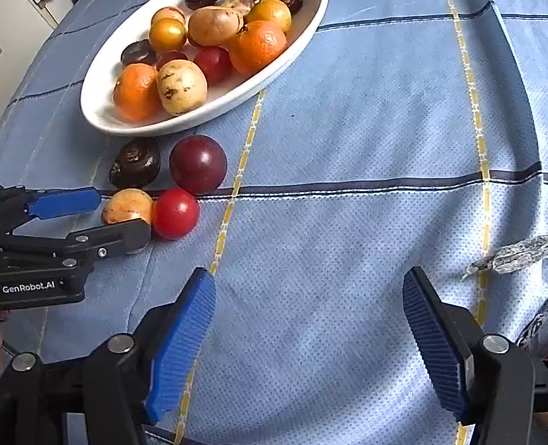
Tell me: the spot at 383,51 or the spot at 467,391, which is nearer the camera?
The spot at 467,391

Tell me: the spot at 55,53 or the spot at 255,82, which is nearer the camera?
The spot at 255,82

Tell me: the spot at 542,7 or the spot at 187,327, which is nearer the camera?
The spot at 187,327

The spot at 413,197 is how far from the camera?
19.1 centimetres

